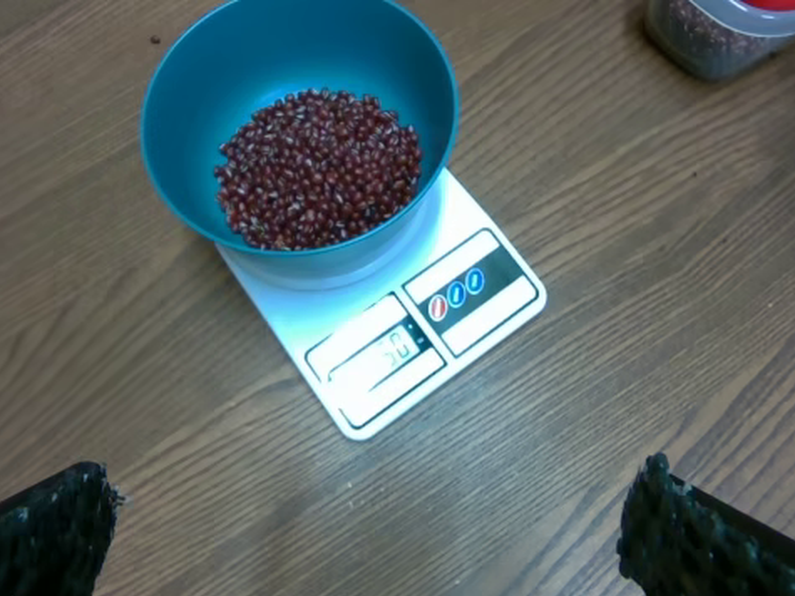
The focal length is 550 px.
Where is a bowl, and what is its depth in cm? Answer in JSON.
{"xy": [268, 49], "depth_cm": 33.4}
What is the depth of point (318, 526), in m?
0.316
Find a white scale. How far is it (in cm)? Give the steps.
Position in the image: (380, 332)
Edge pixels: (284, 349), (483, 213)
Apparent size = sqrt((483 - 284)**2 + (349 - 213)**2) = 241 px
Actual size ~ 15.1 cm
Depth = focal length * actual size / apparent size = 550 * 15.1 / 241 = 34.5 cm
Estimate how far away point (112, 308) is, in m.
0.365
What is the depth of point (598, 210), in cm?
36.9
